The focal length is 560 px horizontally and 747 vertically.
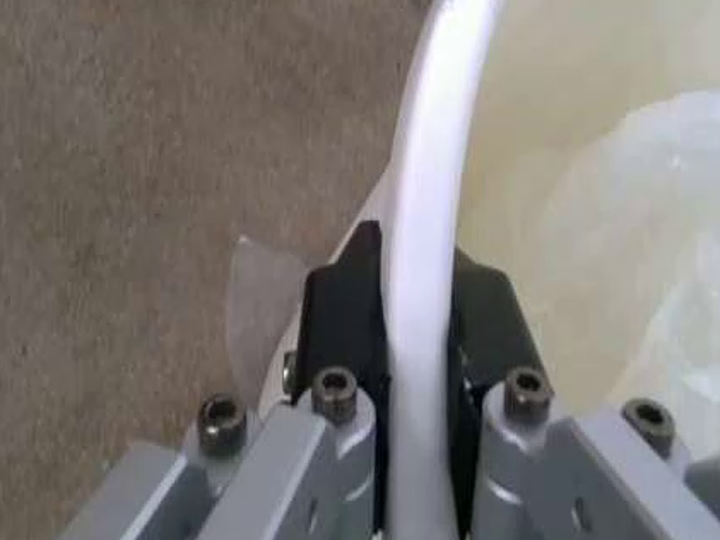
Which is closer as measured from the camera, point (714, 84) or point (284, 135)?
point (714, 84)

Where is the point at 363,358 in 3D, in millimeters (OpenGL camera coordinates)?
(1, -11, -93)

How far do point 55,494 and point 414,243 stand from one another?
0.917 ft

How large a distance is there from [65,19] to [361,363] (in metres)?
0.347

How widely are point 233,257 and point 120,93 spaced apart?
0.354 feet

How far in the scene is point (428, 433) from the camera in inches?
3.91

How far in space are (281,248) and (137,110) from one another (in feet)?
0.376

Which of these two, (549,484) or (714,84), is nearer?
(549,484)

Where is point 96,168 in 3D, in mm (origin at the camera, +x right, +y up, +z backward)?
(-163, 47, -341)

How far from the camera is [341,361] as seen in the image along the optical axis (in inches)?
3.69

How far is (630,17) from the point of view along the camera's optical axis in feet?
0.588

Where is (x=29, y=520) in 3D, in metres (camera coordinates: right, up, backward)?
(-0.177, -0.100, -0.295)

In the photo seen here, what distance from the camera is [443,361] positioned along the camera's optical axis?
10.2cm

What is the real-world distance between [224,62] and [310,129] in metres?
0.068

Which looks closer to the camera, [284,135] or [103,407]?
[103,407]

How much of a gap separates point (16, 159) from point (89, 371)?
10.6cm

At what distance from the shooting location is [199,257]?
0.354 m

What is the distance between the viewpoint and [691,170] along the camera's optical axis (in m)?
0.191

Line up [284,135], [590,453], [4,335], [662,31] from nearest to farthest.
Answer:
[590,453] < [662,31] < [4,335] < [284,135]

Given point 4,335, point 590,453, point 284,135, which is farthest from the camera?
point 284,135

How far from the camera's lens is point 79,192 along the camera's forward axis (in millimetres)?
335

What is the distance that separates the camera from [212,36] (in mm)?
384

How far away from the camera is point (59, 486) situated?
30.2 cm
